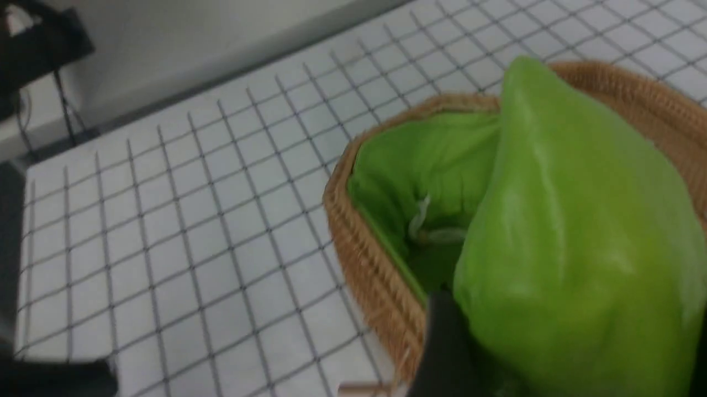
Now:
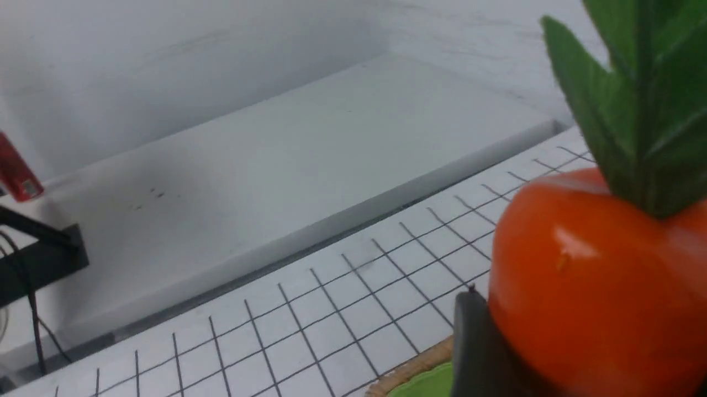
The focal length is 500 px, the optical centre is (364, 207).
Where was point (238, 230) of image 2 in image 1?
[233, 25]
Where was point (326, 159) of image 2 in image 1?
out of view
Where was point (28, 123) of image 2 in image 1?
out of view
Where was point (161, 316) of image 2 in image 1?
[171, 99]
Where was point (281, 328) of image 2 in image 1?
[280, 112]
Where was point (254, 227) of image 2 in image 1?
[248, 23]
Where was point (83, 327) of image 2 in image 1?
[104, 105]
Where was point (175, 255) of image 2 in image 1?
[177, 45]
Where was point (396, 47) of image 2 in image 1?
out of view
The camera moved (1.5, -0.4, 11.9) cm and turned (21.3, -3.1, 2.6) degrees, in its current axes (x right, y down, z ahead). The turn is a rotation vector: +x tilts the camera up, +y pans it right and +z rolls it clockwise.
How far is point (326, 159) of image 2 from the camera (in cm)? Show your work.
In image 1: out of view, so can't triangulate
Estimated depth ≈ 80.7 cm
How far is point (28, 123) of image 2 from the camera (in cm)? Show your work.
In image 1: out of view, so can't triangulate
Estimated depth ≈ 96.7 cm
